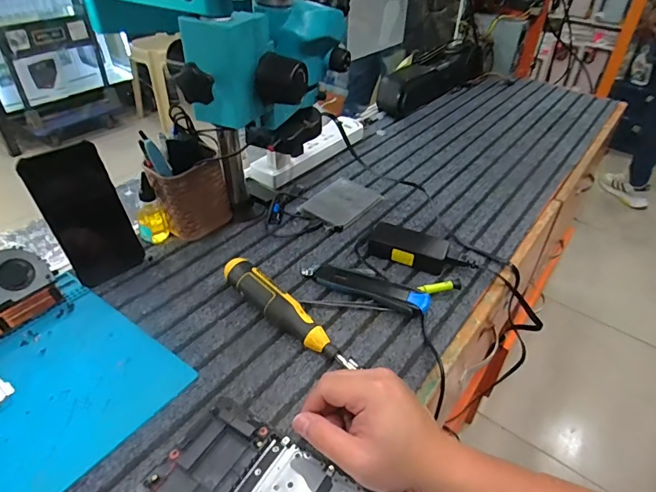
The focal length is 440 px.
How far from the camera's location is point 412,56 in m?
1.052

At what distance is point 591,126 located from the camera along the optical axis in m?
1.003

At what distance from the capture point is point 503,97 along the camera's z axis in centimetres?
111.4

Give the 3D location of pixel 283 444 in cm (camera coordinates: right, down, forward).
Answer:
(-4.0, 18.2, 40.7)

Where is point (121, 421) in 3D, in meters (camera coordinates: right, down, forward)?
(-0.197, 0.169, 0.440)

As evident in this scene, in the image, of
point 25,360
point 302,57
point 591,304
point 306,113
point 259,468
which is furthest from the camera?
point 591,304

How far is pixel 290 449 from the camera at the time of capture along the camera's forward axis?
40.4 centimetres

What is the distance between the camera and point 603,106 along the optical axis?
43.26 inches

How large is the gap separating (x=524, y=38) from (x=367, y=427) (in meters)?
1.198

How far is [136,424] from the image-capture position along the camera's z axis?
0.437m

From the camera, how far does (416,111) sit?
3.313 feet

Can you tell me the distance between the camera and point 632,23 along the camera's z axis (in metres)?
1.448

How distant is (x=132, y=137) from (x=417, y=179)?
7.198 feet

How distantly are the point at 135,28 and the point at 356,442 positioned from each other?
45.8 cm

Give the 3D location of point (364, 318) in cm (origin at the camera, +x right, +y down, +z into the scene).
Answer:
(4.5, 8.8, 53.1)

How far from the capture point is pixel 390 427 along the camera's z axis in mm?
354

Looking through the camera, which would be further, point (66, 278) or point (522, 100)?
point (522, 100)

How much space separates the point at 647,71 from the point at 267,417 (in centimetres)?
254.2

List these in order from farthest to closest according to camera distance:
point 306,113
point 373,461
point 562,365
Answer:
point 562,365, point 306,113, point 373,461

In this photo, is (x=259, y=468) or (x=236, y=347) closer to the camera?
(x=259, y=468)

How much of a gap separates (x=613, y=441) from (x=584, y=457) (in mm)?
98

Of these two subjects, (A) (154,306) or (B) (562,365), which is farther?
(B) (562,365)

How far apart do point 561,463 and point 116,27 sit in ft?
4.568
